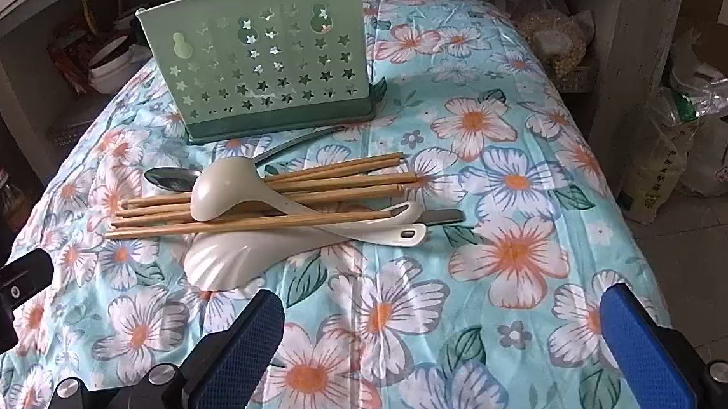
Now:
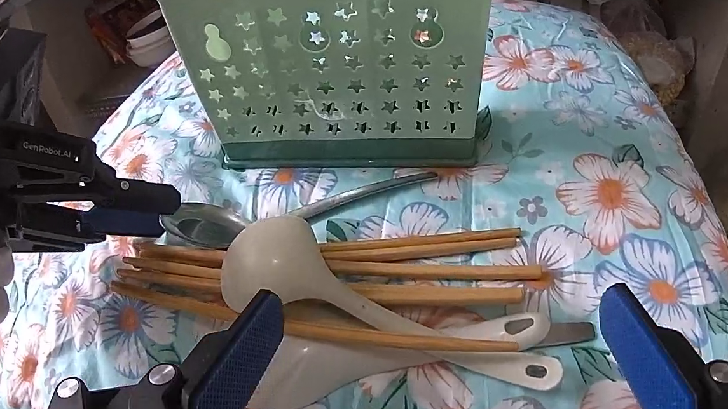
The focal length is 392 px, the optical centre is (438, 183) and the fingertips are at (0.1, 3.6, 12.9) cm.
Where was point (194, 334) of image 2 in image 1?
[171, 252]
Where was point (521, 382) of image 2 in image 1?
[397, 242]
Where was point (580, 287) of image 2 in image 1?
[448, 185]
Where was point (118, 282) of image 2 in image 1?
[112, 232]
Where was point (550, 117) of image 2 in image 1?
[431, 77]
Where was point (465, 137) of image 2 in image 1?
[361, 96]
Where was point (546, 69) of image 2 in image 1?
[432, 45]
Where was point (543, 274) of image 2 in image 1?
[418, 177]
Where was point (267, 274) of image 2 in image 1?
[222, 192]
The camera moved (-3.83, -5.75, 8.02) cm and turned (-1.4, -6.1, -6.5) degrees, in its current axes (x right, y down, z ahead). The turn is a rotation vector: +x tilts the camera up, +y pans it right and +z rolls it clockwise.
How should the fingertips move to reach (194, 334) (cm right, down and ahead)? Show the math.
Same point in image 1: (171, 252)
Lens distortion: too large to triangulate
Estimated depth ~ 16.7 cm
Right of the camera ~ -13.0 cm
Down from the camera ~ 8.0 cm
From the fingertips = (right, down, depth) - fingertips = (-13.0, 8.0, 16.7) - (0.1, 3.6, 12.9) = (-13.1, 4.4, 3.8) cm
If I closed now, would that point be between the fingertips? no
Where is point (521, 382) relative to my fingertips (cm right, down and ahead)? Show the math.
Same point in image 1: (397, 242)
Lens distortion: too large to triangulate
Estimated depth ~ 15.1 cm
Right of the camera ~ 3.6 cm
Down from the camera ~ 8.6 cm
From the fingertips = (right, down, depth) - fingertips = (3.6, 8.6, 15.1) - (0.1, 3.6, 12.9) = (3.5, 5.0, 2.2) cm
If I closed now, would that point be between the fingertips? no
